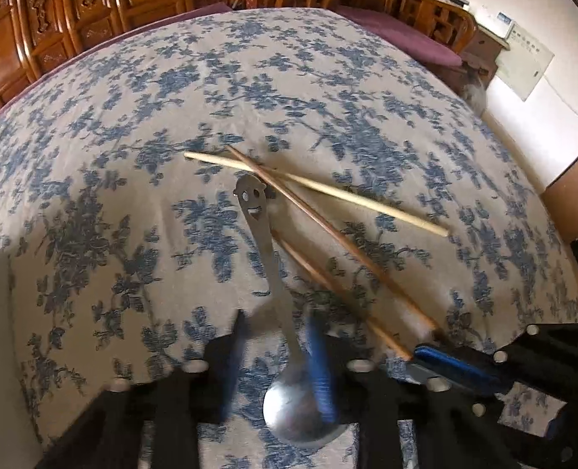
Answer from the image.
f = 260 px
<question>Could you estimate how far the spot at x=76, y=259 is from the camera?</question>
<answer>about 12.9 cm</answer>
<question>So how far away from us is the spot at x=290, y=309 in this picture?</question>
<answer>about 13.0 cm</answer>
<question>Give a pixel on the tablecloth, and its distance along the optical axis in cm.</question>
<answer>x=110, y=177, 16.0 cm</answer>
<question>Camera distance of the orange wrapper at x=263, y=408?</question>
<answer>not found</answer>
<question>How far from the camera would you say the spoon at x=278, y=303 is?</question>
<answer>about 13.1 cm</answer>
